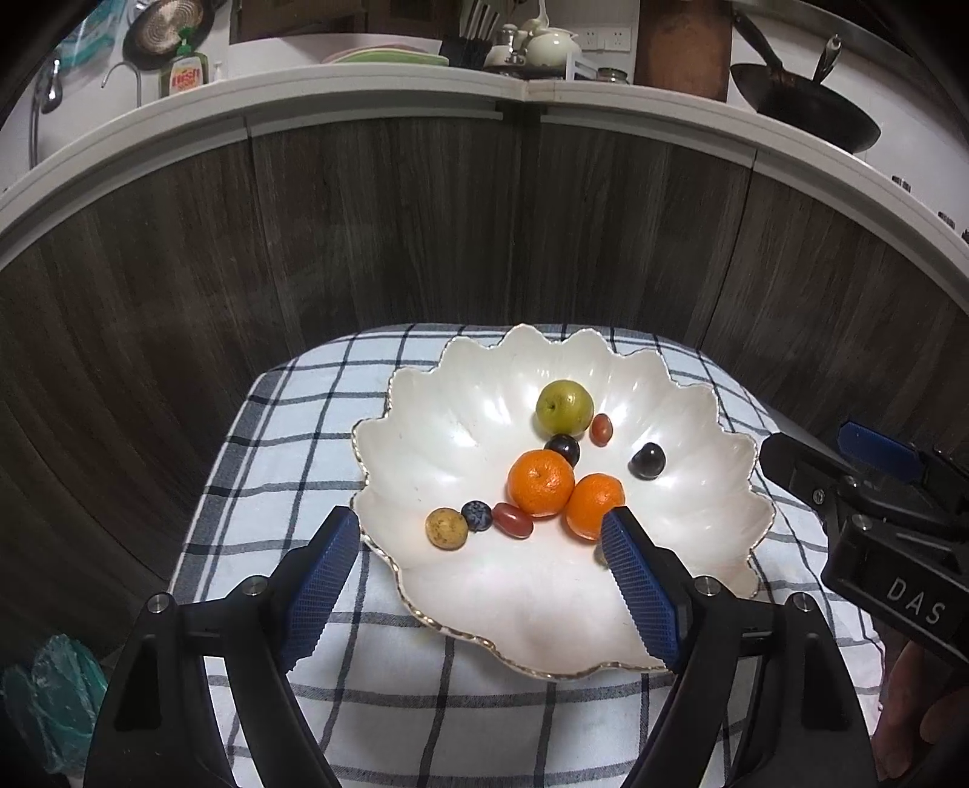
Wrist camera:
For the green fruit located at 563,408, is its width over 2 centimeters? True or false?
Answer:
True.
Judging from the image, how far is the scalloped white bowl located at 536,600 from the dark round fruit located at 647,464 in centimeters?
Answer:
14.1 centimeters.
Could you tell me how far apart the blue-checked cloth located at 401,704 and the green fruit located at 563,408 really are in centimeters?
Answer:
23.9 centimeters.
